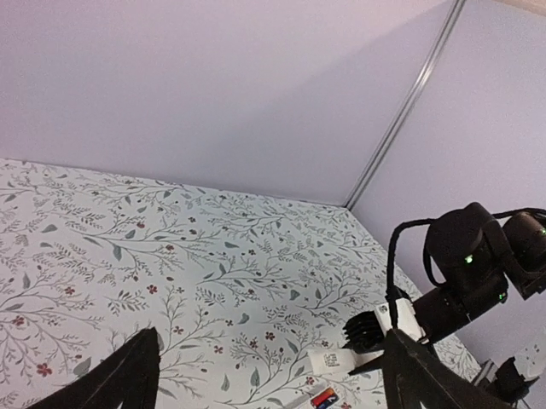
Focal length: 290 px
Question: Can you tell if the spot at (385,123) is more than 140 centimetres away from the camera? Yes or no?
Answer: No

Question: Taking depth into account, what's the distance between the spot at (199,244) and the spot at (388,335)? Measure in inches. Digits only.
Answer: 19.1

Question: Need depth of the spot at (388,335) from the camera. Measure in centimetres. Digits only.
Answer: 9.2

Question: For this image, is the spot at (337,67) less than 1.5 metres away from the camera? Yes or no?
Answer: Yes

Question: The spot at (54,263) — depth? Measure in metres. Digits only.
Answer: 0.347

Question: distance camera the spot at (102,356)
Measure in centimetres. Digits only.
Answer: 28.1

